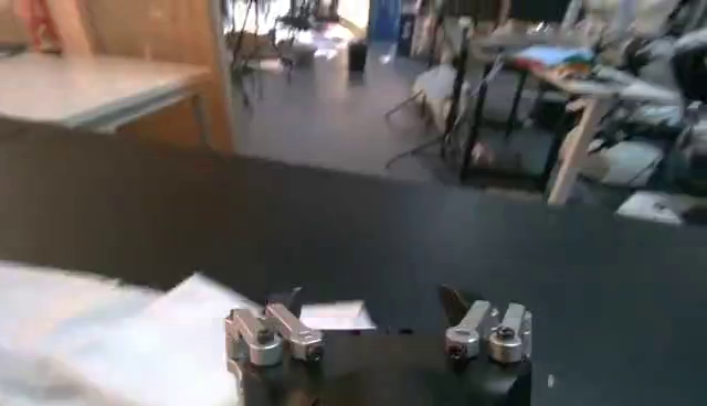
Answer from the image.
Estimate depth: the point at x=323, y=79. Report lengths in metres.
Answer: 4.510
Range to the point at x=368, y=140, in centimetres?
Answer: 293.0
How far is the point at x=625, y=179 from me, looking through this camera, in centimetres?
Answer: 249.7
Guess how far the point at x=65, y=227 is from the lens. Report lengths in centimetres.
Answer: 43.7
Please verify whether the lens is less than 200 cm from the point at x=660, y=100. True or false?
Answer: true
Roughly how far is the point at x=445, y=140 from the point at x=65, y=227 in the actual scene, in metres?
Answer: 2.200
